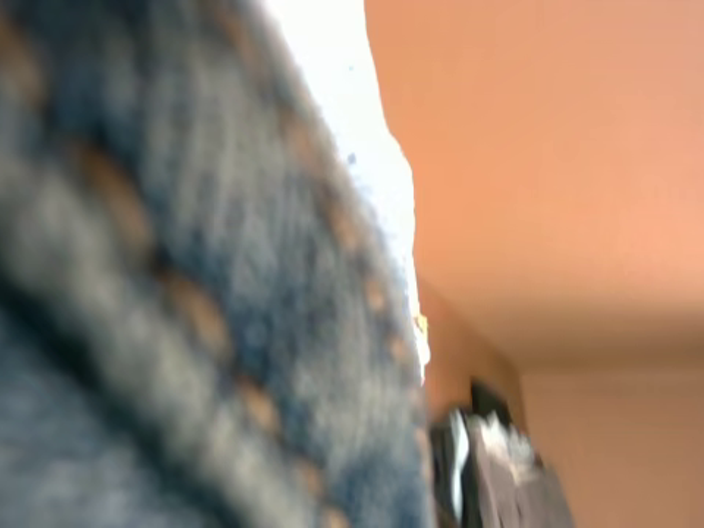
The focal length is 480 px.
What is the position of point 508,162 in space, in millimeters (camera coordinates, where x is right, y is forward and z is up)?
(171, 542, 112)

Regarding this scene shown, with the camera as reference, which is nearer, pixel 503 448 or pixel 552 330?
pixel 503 448

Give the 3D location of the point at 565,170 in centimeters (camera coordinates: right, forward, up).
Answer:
(23.6, 55.0, 10.4)

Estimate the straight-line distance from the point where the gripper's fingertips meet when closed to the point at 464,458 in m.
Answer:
0.640

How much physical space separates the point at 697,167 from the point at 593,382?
646 mm

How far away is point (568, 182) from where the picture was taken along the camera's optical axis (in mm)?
567

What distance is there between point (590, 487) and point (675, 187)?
69.5cm

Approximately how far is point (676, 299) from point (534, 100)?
52.8cm

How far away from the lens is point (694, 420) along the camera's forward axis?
97.6 cm

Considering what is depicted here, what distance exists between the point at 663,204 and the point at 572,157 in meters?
0.153

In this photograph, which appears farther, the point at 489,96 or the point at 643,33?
the point at 489,96

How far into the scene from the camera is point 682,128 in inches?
19.43

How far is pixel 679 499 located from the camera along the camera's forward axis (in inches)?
37.11

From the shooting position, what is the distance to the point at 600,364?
106.4 centimetres

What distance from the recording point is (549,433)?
1.063m

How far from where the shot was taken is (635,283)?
2.509ft

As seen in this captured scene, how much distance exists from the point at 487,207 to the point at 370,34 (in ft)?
0.934

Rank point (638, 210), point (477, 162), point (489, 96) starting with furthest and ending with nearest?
point (638, 210)
point (477, 162)
point (489, 96)

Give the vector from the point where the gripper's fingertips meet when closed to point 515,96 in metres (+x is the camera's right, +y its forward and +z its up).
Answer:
(0.163, 0.369, 0.193)

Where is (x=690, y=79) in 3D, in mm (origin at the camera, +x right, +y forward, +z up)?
(296, 444, 162)

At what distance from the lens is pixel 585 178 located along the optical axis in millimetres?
562

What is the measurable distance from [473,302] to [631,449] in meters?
0.480

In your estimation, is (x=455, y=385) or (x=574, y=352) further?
(x=574, y=352)

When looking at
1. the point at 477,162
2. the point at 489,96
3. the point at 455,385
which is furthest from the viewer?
the point at 455,385

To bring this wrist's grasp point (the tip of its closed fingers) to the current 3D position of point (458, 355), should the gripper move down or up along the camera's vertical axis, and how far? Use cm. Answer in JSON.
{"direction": "down", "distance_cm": 12.3}

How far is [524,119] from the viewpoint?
1.602 ft
